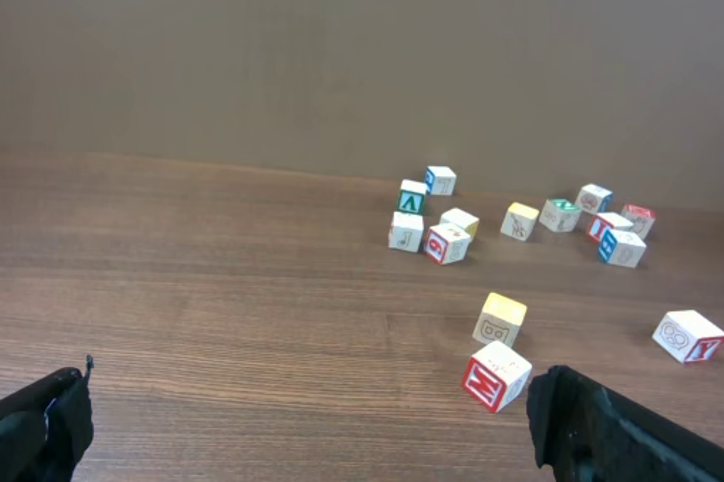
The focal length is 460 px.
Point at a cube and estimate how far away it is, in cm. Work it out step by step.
Location: (690, 337)
Endpoints: (674, 356), (703, 317)
Size in the image = sqrt((703 - 674)**2 + (356 - 317)**2) = 49 px
Physical size ~ 4.0 cm
Distance from the camera = focal length * physical size / size in the image = 460 * 4.0 / 49 = 37.6 cm
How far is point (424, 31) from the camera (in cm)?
53.6
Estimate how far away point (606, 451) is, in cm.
7.4
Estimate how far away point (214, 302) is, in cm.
37.6
